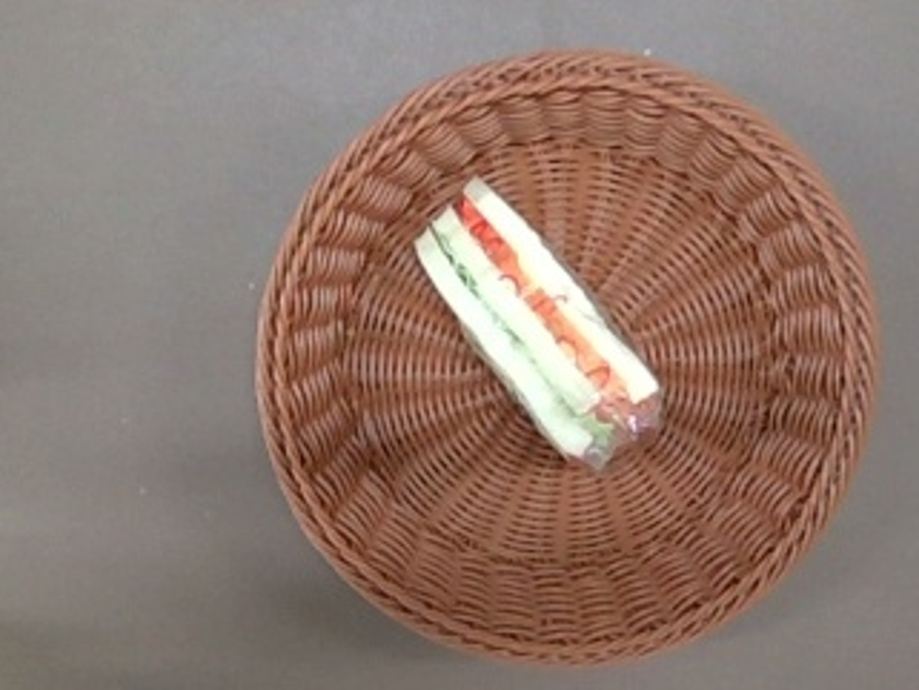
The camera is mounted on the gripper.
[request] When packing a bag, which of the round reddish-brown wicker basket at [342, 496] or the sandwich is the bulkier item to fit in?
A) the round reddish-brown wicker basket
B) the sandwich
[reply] A
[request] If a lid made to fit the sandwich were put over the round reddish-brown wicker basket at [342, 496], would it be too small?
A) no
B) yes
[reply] B
